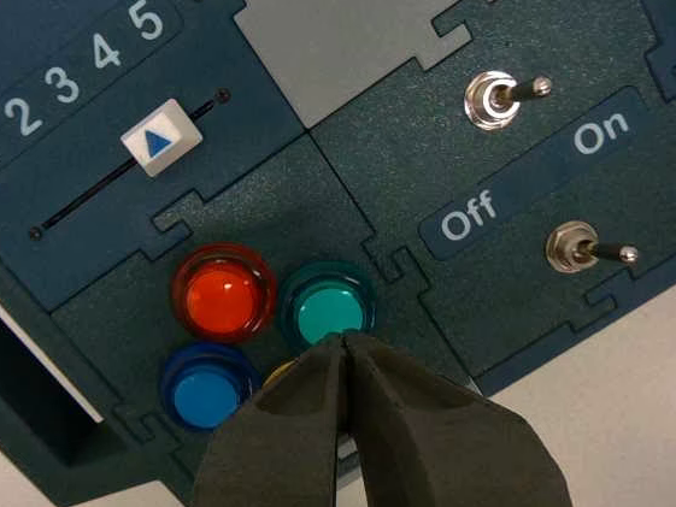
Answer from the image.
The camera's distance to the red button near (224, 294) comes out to 15.2 cm.
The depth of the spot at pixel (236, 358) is 16.3 cm.
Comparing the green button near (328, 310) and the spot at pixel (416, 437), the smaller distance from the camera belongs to the spot at pixel (416, 437).
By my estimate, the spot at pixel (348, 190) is 15.7 cm from the camera.
